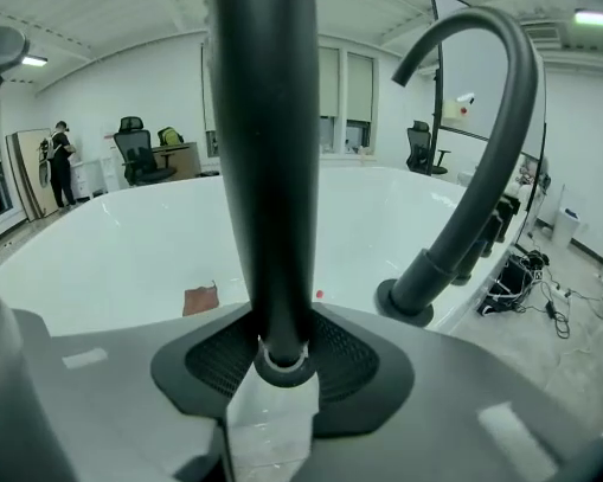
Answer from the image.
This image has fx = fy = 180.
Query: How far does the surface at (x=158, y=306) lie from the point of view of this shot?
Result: ~693 millimeters
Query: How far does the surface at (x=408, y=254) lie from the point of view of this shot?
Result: ~845 millimeters
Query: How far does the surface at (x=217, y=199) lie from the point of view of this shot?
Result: ~632 millimeters
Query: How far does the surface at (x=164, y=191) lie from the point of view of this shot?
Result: ~545 millimeters
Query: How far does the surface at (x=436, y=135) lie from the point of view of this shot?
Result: ~738 millimeters
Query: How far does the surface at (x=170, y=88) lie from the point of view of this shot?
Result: ~1776 millimeters
